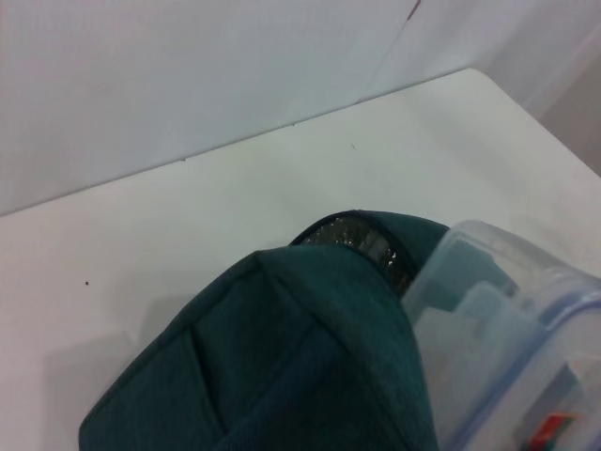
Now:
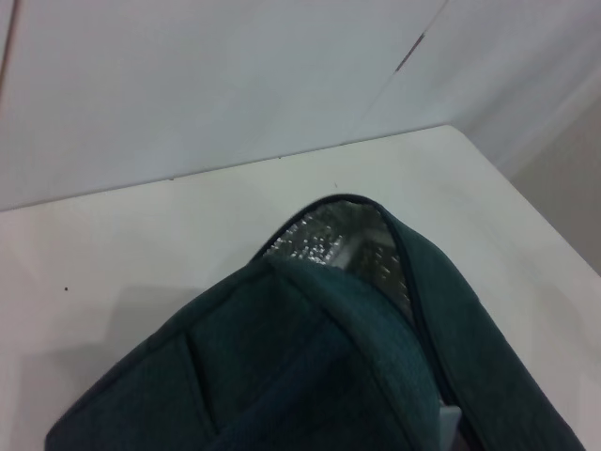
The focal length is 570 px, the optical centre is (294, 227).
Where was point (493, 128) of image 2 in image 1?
[519, 65]
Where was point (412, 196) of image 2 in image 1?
[435, 150]
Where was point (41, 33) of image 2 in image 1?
[25, 32]
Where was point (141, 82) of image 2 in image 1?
[136, 68]
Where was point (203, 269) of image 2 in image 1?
[222, 249]
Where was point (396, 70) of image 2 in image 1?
[407, 20]
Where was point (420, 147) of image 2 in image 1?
[440, 96]
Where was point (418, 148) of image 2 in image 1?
[438, 98]
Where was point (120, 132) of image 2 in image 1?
[123, 120]
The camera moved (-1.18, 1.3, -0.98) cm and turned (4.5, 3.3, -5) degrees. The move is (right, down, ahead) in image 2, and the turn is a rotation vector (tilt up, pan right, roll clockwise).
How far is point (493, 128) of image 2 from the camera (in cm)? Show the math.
In image 1: (519, 65)
Lens distortion: small
Without the rotation = (519, 65) rotated by (-4.5, -3.3, 5) degrees = (489, 133)
Shift in y = 133 - 128 = 5 px, too small to triangulate
Depth by eye ≈ 103.1 cm
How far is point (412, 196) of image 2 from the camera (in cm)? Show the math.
In image 1: (435, 150)
Lens distortion: small
Without the rotation = (435, 150) rotated by (-4.5, -3.3, 5) degrees = (404, 207)
Shift in y = 207 - 196 = 11 px
Pixels from centre = 207 - 227 = -20 px
Depth = (focal length · move down - pixels from centre · move ahead) / shift = (570 · 1.3 - (-20) · (-0.98)) / 11 = (741 - 19.6) / 11 = 721.4 / 11 = 65.6 cm
